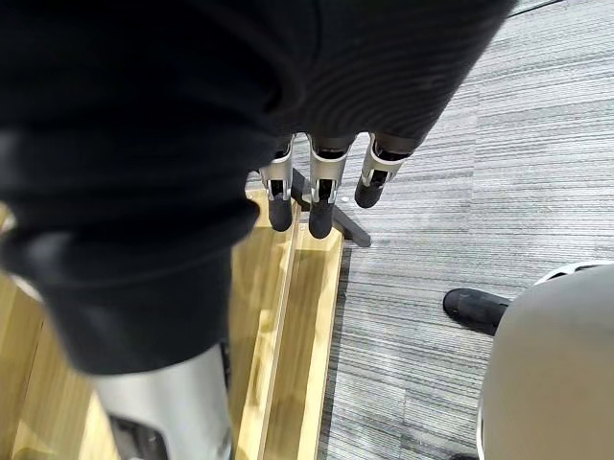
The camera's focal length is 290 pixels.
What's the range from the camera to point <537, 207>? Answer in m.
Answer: Roughly 0.477 meters from the viewpoint.
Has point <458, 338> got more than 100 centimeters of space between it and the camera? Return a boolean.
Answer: False
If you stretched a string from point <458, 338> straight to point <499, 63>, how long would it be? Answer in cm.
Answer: About 52.8 centimeters, straight-line.
